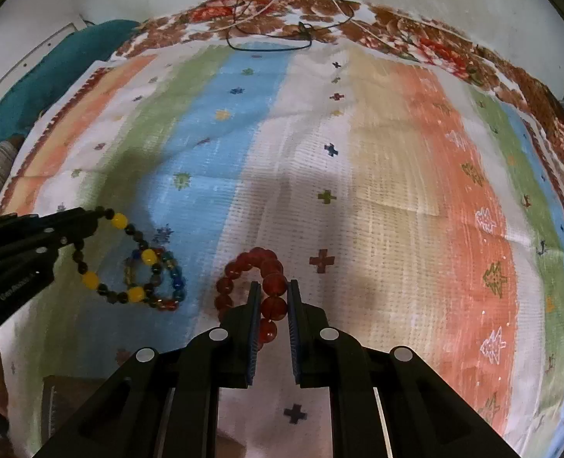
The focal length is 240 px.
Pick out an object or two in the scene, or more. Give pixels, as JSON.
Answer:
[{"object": "red bead bracelet", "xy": [272, 279]}]

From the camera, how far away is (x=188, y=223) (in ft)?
0.650

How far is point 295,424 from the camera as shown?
122 millimetres

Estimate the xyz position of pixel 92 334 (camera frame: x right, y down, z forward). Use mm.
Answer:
(-171, 94, 148)

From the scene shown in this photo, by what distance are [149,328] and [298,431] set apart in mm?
137

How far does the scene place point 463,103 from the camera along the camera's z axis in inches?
12.14

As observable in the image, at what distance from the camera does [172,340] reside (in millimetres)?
153

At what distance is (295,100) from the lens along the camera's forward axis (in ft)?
0.909

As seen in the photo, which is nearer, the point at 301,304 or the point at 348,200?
the point at 301,304

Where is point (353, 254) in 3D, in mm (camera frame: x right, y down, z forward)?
(55, 20, 179)

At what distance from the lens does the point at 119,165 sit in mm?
239

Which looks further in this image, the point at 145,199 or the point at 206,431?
the point at 145,199

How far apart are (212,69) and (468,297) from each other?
0.479 m

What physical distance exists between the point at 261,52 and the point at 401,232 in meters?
0.406

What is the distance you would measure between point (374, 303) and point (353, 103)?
0.244m

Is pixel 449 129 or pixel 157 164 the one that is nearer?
pixel 157 164

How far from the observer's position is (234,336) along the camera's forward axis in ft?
0.259

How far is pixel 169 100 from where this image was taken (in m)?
0.297
